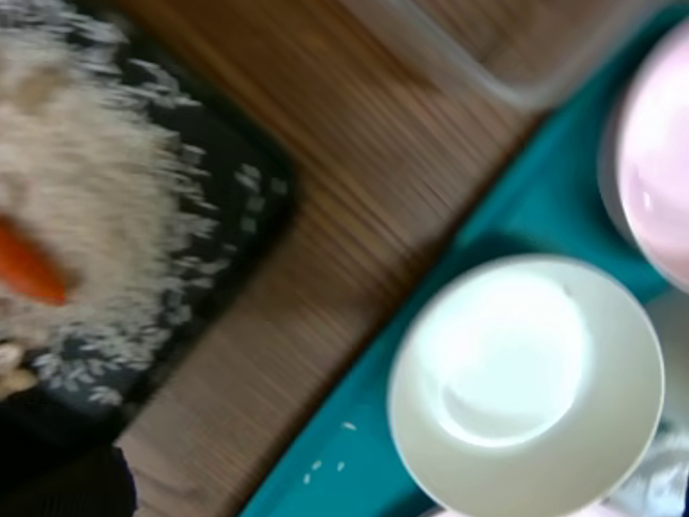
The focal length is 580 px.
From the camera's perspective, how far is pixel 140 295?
271 mm

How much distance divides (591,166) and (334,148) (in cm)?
12.0

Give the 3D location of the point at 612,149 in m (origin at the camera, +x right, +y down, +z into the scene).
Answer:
(0.113, -0.046, 0.235)

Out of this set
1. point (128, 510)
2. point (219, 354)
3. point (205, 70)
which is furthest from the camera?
point (219, 354)

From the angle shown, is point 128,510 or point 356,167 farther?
point 356,167

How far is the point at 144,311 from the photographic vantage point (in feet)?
0.895

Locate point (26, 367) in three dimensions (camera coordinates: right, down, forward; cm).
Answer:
(-14.1, 4.9, 27.5)

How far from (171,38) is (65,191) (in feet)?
0.255

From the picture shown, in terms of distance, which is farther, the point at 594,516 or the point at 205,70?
the point at 594,516

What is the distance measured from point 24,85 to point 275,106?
100 mm

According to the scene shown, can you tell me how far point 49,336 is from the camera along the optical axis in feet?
0.895

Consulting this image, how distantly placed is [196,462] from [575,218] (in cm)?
21.8

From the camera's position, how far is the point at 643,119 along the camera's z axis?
259 mm

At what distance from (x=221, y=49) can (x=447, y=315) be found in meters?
0.154

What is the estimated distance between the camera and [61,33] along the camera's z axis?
0.830 feet

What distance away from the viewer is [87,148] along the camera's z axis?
25.7 centimetres

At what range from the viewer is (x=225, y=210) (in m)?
0.267

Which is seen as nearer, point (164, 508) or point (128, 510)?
point (128, 510)

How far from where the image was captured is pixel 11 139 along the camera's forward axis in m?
0.253

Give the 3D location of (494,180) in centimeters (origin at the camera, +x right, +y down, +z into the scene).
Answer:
(7.1, -3.7, 27.0)

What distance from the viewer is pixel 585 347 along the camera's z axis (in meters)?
0.275

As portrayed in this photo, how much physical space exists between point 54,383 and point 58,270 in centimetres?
5.4

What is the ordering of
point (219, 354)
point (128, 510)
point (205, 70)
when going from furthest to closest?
point (219, 354), point (205, 70), point (128, 510)
